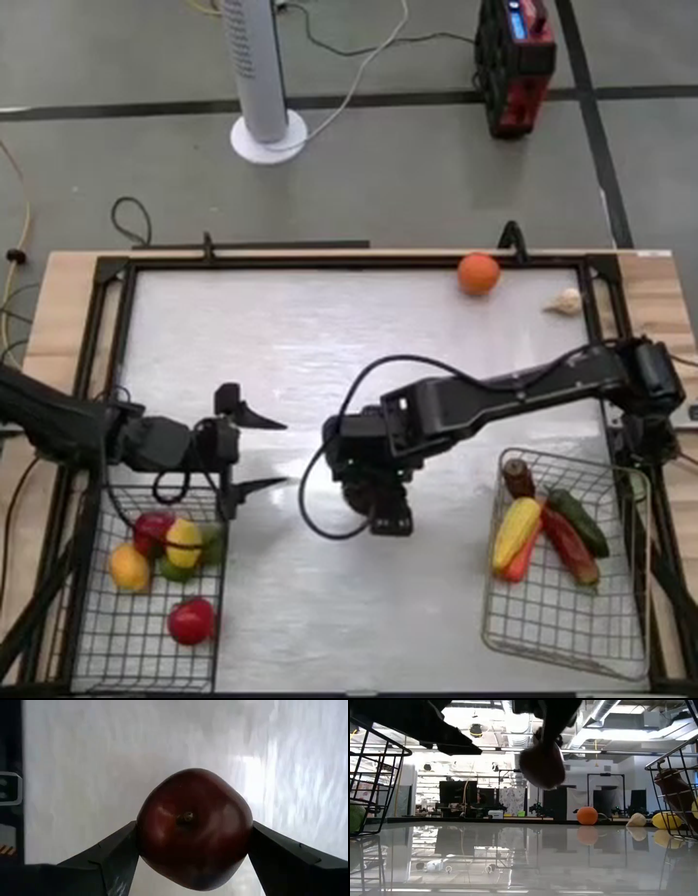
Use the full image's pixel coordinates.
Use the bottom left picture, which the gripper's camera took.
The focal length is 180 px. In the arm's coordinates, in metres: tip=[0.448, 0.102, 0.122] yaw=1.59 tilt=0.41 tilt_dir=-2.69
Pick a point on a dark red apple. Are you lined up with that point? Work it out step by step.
Dark red apple: at (194, 829)
Going straight down, the gripper lands at: (193, 830)
Gap right in the image ~ 0.003 m
Gap up in the image ~ 0.005 m
Image right, in the arm's axes = (cos(yaw), sin(yaw)) = (cos(1.59), sin(1.59)) = (-0.019, 1.000)
Image up, in the arm's axes = (-sin(yaw), cos(yaw)) = (-1.000, -0.019)
Move = gap right * image right + gap up * image up = 0.003 * (-0.019, 1.000) + 0.005 * (-1.000, -0.019) = (-0.005, 0.003) m
Target = tip + move = (0.448, 0.102) + (-0.005, 0.003) = (0.443, 0.105) m
Distance to move = sqrt((-0.005)**2 + 0.003**2) = 0.006 m
Lined up (within 0.02 m)? 0.006 < 0.02, so yes
